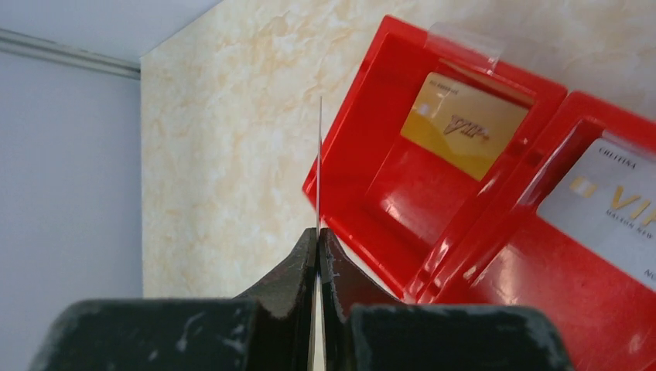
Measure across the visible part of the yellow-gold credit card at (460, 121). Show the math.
True span ≈ 5.5 cm
Opposite edges: (440, 156), (479, 90)
Apparent span = √((479 - 440)² + (156 - 90)²) = 77 px
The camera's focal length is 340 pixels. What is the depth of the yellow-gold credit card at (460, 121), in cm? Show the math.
Depth = focal length · true span / apparent span = 340 · 5.5 / 77 = 24.3 cm
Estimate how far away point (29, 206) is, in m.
0.626
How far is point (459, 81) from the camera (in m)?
0.249
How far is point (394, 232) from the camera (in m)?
0.300
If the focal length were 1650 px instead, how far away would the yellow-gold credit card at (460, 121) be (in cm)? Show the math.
Depth = focal length · true span / apparent span = 1650 · 5.5 / 77 = 117.9 cm
